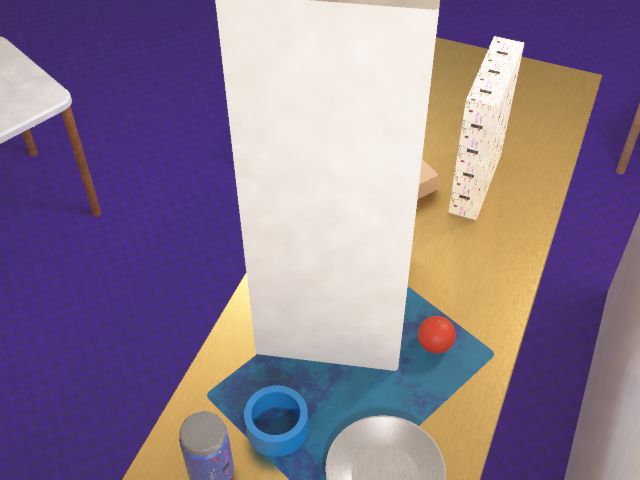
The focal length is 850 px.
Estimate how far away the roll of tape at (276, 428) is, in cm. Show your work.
Actual span ≈ 10.7 cm
Endpoints: (276, 386), (276, 456)
Apparent span = 456 - 386 = 70 px
Distance = focal length × actual span / apparent span = 850 × 10.7 / 70 = 129.9 cm
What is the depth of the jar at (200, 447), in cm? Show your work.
Actual span ≈ 6.7 cm
Endpoints: (182, 451), (229, 442)
Apparent span = √((229 - 182)² + (451 - 442)²) = 48 px
Distance = focal length × actual span / apparent span = 850 × 6.7 / 48 = 118.6 cm
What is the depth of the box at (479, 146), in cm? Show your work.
Actual span ≈ 33.9 cm
Endpoints: (465, 216), (502, 38)
Apparent span = √((502 - 465)² + (216 - 38)²) = 182 px
Distance = focal length × actual span / apparent span = 850 × 33.9 / 182 = 158.3 cm
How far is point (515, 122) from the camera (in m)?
1.83
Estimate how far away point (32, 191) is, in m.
2.72
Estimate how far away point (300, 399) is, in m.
1.32
